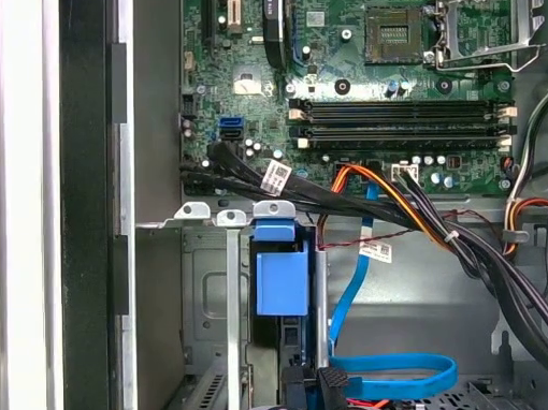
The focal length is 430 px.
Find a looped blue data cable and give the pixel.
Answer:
(407, 389)

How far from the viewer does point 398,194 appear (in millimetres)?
264

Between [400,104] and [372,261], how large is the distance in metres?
0.121

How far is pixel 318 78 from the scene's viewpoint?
32.3 centimetres

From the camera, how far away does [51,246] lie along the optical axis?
348 mm

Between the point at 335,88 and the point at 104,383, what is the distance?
0.249m

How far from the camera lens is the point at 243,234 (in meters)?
0.186

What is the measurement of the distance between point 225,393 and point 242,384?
0.106 metres

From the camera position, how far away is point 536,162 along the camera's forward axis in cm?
31.8

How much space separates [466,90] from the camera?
0.316 meters

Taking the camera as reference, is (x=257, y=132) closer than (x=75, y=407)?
No

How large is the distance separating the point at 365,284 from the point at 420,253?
0.163 ft

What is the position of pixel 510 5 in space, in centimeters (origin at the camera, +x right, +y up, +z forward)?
(17.5, 14.7, 31.3)

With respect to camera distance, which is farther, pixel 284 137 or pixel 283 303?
pixel 284 137

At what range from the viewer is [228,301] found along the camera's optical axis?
18.1cm

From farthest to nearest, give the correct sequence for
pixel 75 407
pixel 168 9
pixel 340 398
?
pixel 168 9 > pixel 75 407 > pixel 340 398

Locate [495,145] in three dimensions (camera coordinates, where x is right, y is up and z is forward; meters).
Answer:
(0.157, 0.042, 0.298)

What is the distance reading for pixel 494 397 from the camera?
30.6cm
